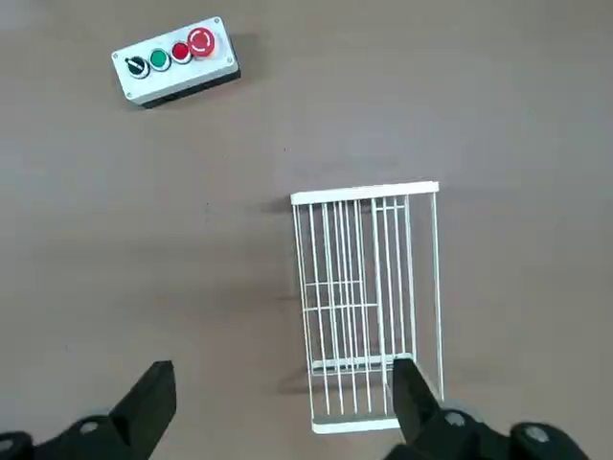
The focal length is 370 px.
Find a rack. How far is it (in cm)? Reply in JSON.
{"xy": [369, 297], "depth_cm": 63.5}
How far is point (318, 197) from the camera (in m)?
0.44
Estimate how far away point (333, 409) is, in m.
0.66
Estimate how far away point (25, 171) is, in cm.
61.7
